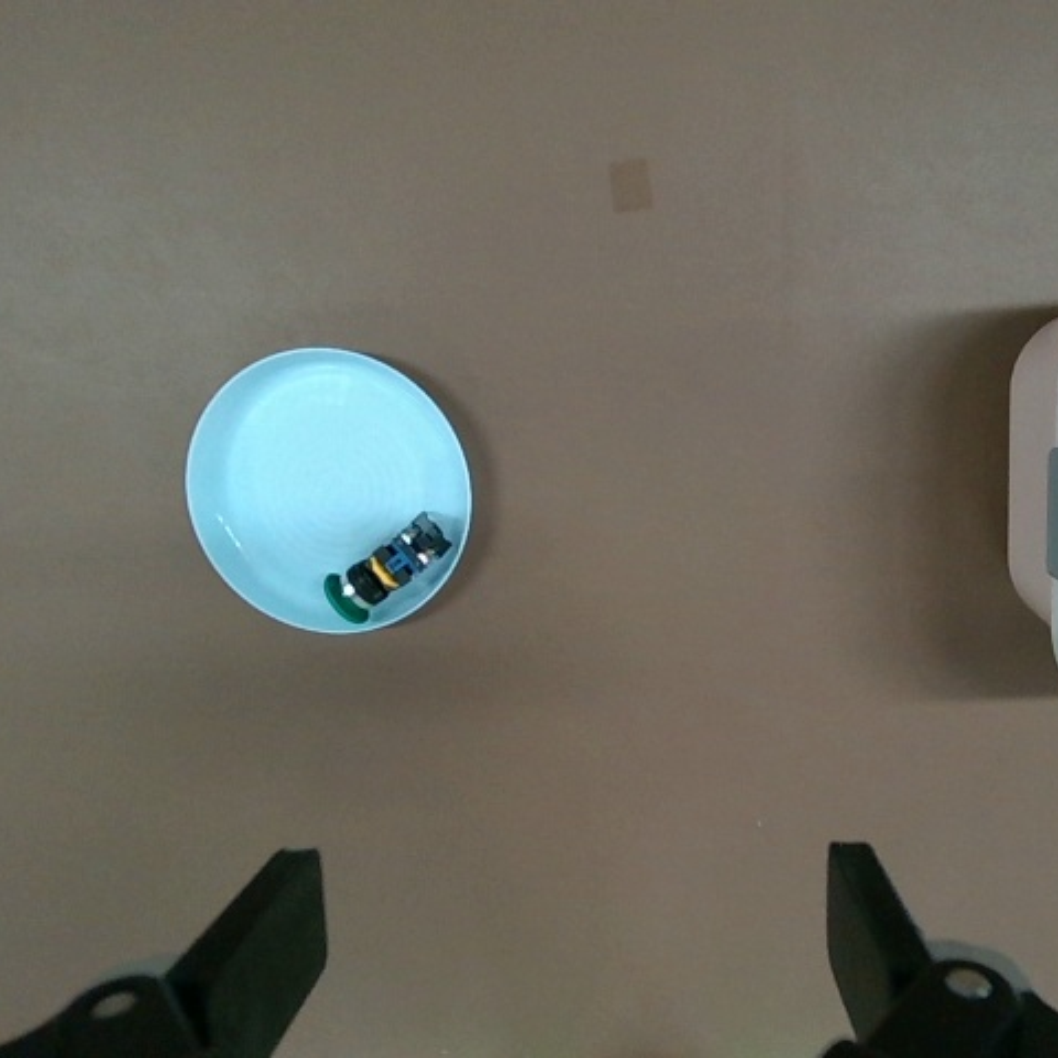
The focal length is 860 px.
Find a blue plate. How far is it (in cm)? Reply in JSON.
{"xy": [322, 450], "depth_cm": 55.8}
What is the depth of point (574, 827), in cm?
60.7
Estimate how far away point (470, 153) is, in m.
0.52
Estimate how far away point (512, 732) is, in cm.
59.4
